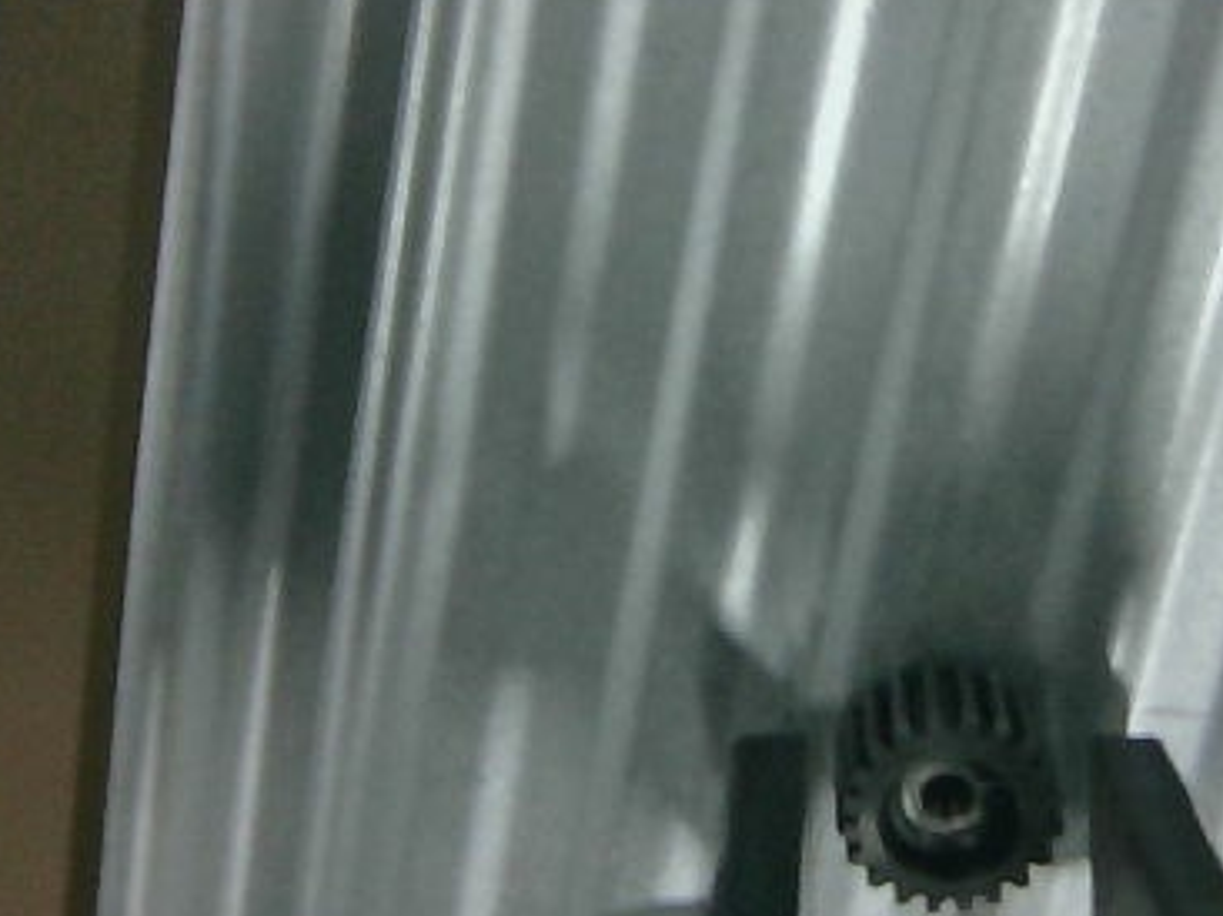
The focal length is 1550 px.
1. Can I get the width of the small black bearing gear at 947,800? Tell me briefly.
The small black bearing gear at 947,800 is roughly 2.1 centimeters across.
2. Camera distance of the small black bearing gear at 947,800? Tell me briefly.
The camera sees the small black bearing gear at 947,800 at a depth of 15.1 centimeters.
